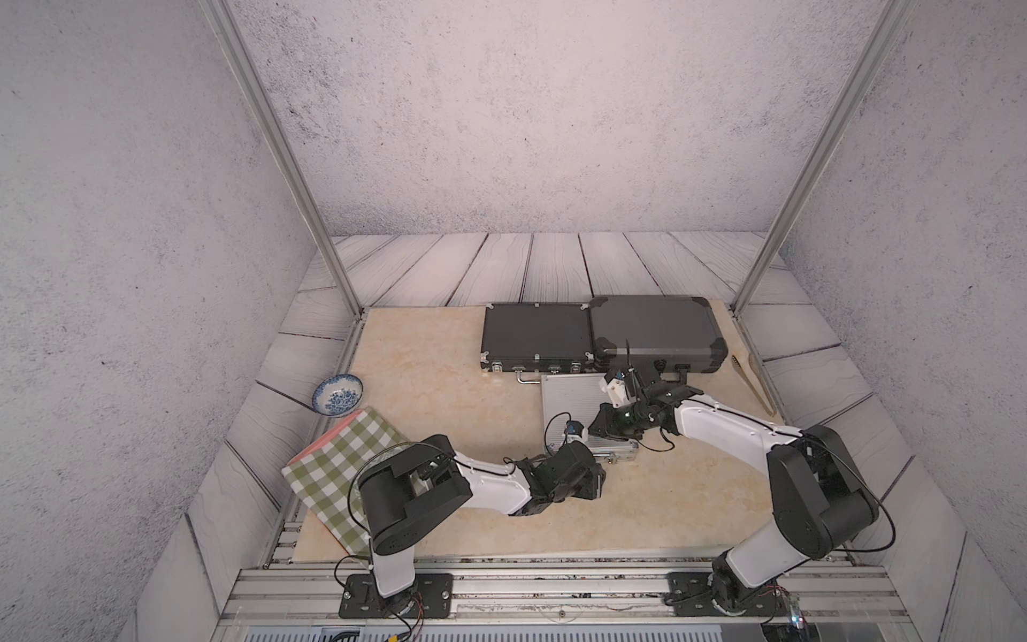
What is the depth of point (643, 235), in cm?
108.7
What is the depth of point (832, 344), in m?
0.897
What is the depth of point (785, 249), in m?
1.052
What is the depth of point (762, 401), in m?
1.008
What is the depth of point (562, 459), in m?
0.689
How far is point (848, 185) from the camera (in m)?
0.846
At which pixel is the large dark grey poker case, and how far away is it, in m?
(644, 329), 1.093 m
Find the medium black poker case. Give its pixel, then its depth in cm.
(528, 340), 107.8 cm
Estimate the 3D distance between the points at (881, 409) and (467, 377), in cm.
88.4
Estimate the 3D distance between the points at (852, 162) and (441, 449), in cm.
98.3
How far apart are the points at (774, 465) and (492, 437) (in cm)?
62.3
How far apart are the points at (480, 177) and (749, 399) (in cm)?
87.3
